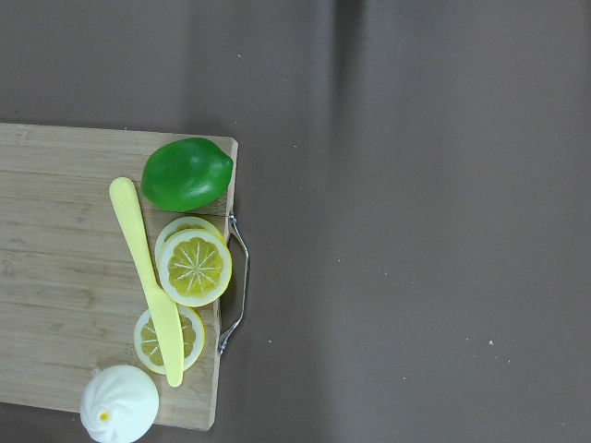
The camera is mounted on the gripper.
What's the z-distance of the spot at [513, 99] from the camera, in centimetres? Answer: 34.3 cm
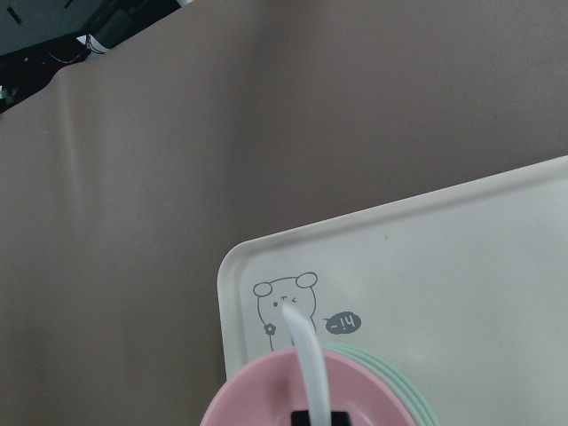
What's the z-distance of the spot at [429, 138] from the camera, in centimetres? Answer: 31.4 cm
